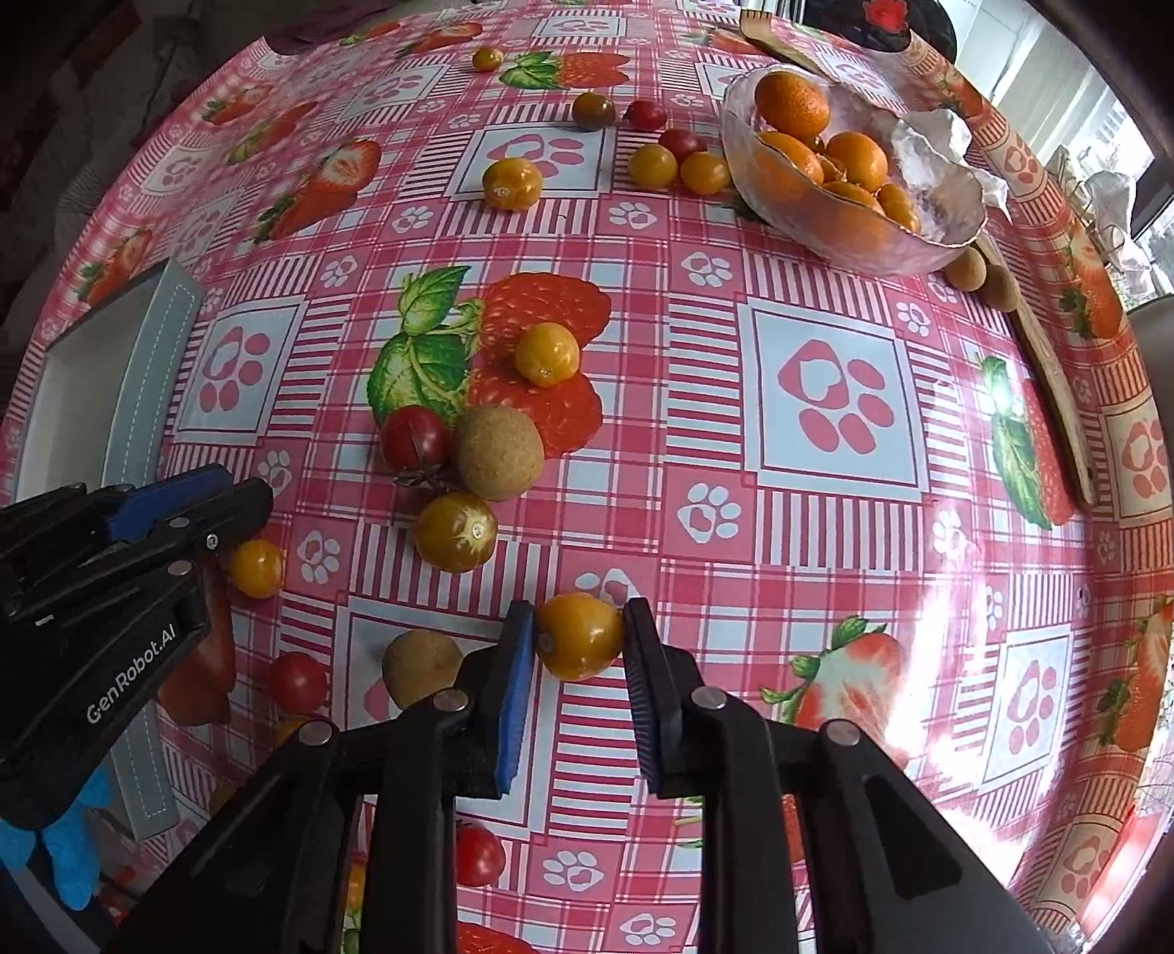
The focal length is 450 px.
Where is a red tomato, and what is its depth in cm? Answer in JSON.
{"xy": [299, 687], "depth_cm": 11.2}
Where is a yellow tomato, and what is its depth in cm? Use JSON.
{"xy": [580, 637], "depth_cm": 10.9}
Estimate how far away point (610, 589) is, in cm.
12.9
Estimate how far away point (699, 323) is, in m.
0.145
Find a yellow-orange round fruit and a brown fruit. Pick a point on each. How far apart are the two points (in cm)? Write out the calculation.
Yellow-orange round fruit: pixel (866, 164), depth ≈ 13.1 cm
Brown fruit: pixel (499, 445), depth ≈ 11.4 cm
Difference in the image plane ≈ 20.8 cm
Depth difference = 13.1 - 11.4 = 1.7 cm
Straight-line distance = √(difference in the image plane² + depth difference²) = √(20.8² + 1.7²) = 20.9 cm
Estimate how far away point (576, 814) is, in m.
0.115
